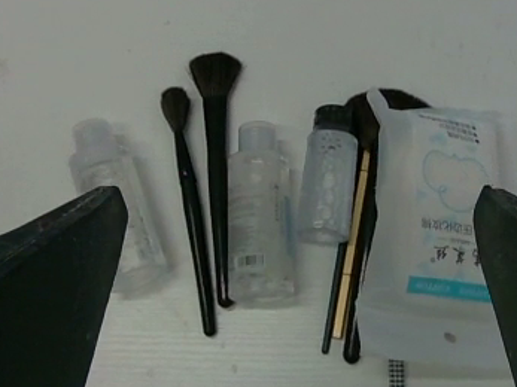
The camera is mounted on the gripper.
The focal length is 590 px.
Question: If you faced the camera, which of your ears, left or right, would be nearer to the brown stick at pixel <349, 256>?
Answer: Left.

Question: Which way should the small checkered strip at pixel <394, 386> slide to reach the farther side edge of the photo, right or left?
Answer: Left.

Question: If a gradient fades the image to black at its top edge, which of the brown stick at pixel <349, 256> or the small checkered strip at pixel <394, 386> would be dimmed more?
Answer: The brown stick.

Question: Taking rightward in the camera view as positive, is the sideways position of the small checkered strip at pixel <394, 386> minus that of the gripper negative or positive?
Answer: Positive.

